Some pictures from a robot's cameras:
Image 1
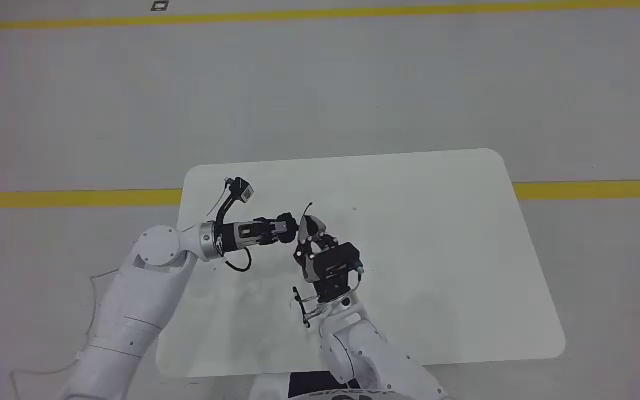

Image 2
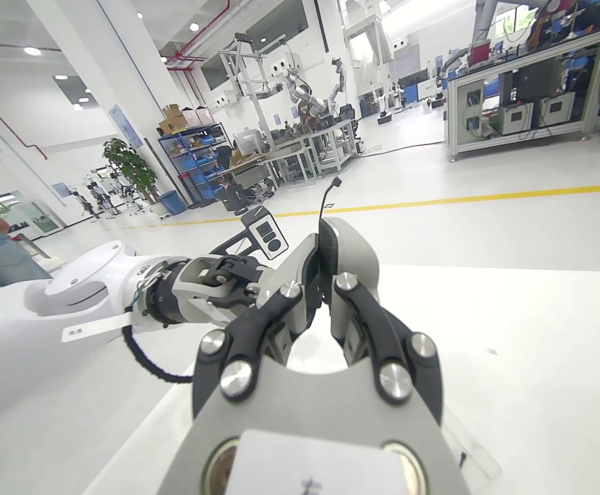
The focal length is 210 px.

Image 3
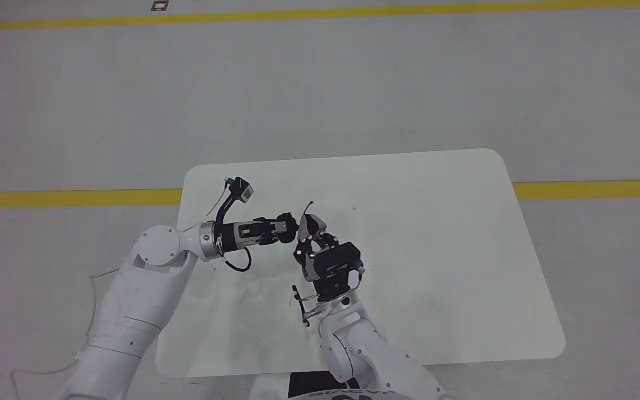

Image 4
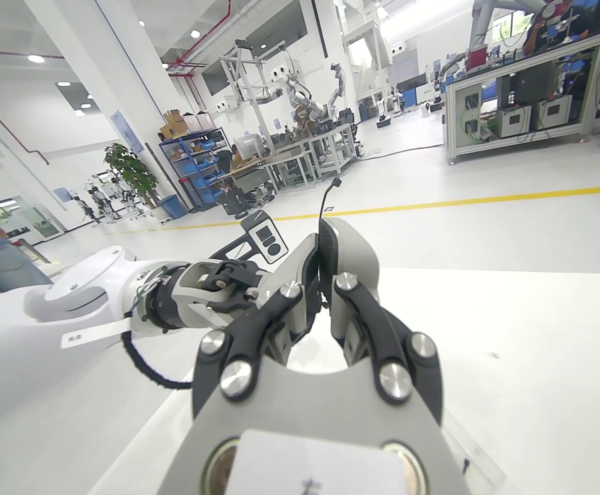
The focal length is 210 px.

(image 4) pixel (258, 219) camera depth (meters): 0.26
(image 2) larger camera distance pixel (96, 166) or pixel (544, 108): pixel (96, 166)
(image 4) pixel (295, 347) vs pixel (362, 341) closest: pixel (362, 341)
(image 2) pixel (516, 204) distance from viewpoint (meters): 1.61
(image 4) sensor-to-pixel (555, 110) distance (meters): 2.14
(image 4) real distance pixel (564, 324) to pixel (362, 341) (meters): 0.42
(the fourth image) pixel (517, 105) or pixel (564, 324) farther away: pixel (517, 105)
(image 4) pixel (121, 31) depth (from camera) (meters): 3.72
